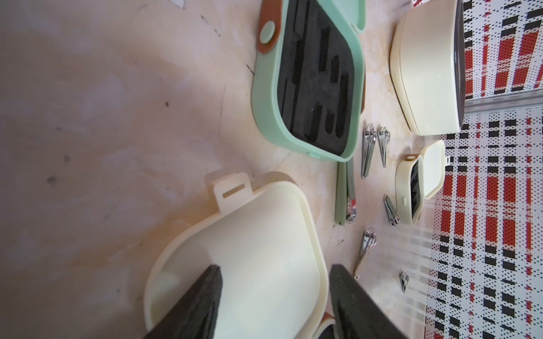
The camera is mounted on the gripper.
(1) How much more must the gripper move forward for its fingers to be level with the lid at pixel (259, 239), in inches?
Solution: Estimated 1.1 in.
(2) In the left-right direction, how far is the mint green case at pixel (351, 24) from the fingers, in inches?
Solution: Something like 2.6 in right.
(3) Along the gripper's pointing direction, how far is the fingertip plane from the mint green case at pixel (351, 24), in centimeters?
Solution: About 12.8 cm, forward only.
